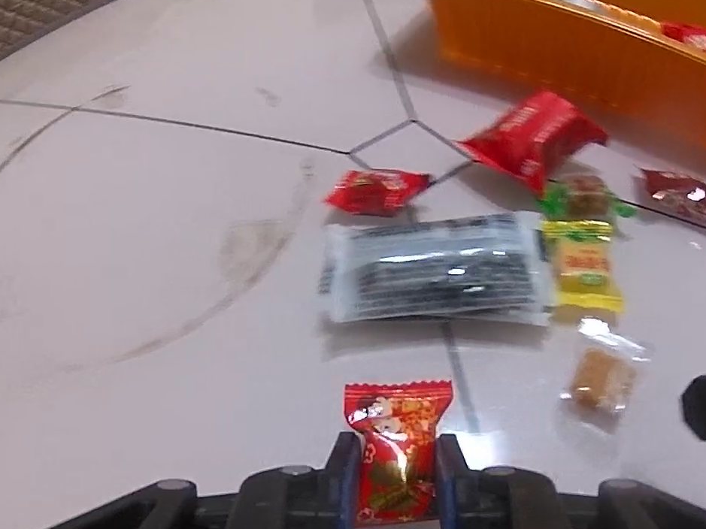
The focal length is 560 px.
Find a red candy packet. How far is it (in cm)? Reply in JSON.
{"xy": [396, 418], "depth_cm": 15.6}
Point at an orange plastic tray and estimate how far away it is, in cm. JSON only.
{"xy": [571, 52], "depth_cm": 28.4}
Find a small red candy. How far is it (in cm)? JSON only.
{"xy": [680, 194], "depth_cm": 24.7}
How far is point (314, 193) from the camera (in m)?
0.263
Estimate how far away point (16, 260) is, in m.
0.240
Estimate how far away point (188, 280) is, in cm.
23.4
